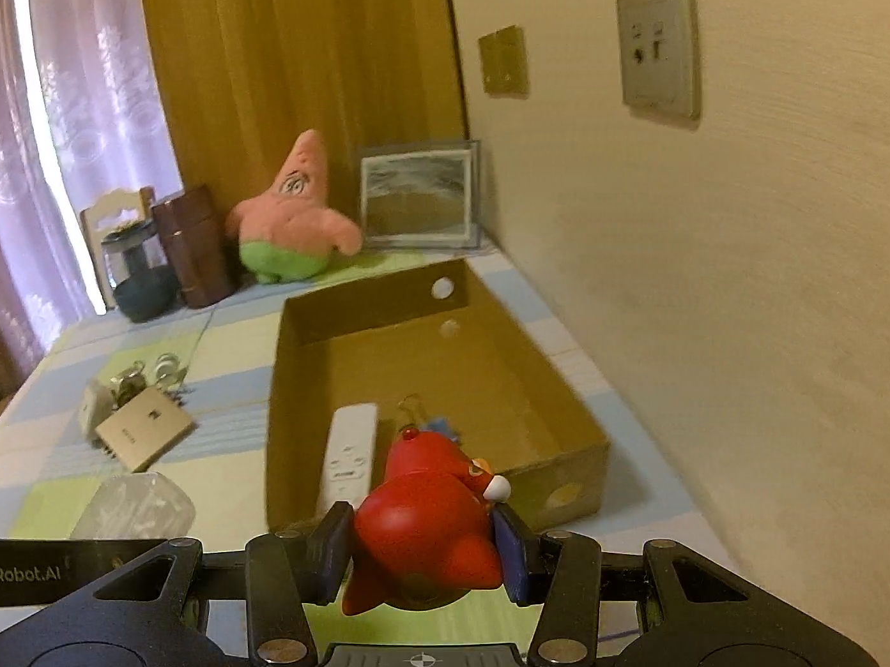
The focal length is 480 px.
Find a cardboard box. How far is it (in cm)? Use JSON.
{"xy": [428, 333], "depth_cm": 53.3}
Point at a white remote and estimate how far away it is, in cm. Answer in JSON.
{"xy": [346, 477], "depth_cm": 35.1}
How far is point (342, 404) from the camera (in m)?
0.452
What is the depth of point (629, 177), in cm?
30.9
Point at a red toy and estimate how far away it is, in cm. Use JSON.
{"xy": [424, 546], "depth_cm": 11.5}
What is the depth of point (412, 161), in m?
0.688
